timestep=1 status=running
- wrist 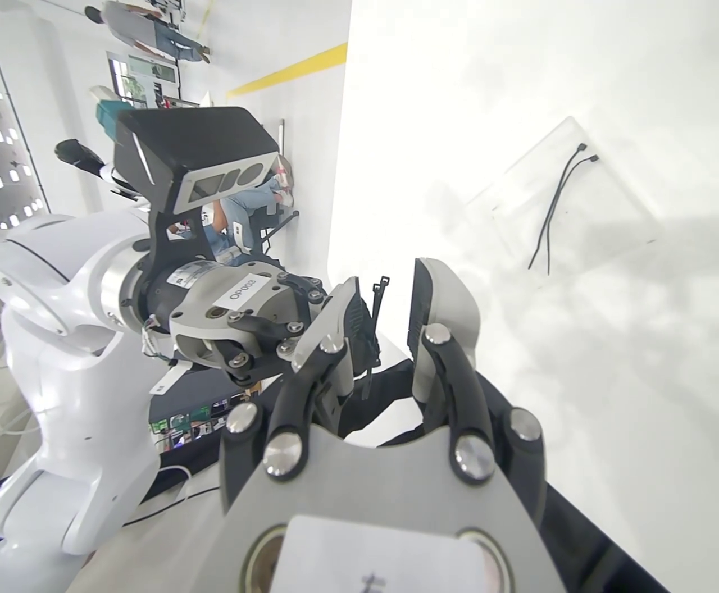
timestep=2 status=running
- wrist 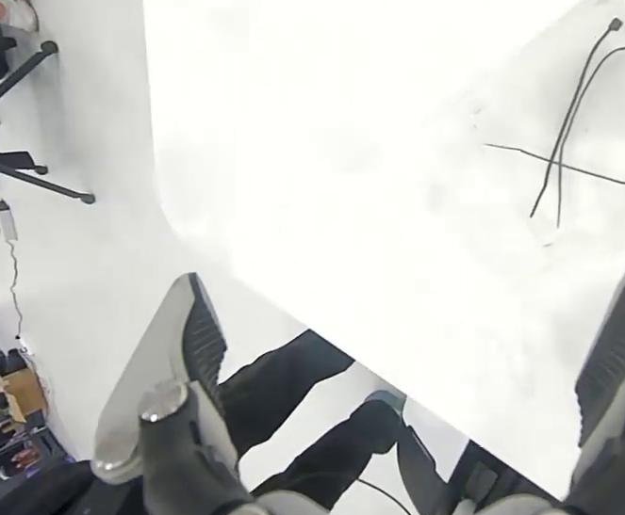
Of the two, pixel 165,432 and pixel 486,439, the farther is pixel 486,439.
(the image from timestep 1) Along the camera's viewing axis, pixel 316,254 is 2.05 meters out.
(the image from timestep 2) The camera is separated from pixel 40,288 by 3.29 meters.
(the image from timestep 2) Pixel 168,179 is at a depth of 0.45 meters.
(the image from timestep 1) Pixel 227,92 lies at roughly 3.55 meters from the camera.
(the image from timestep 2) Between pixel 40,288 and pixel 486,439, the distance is 3.53 meters.
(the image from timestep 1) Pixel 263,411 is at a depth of 0.07 meters.
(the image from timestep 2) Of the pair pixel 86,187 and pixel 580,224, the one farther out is pixel 86,187.
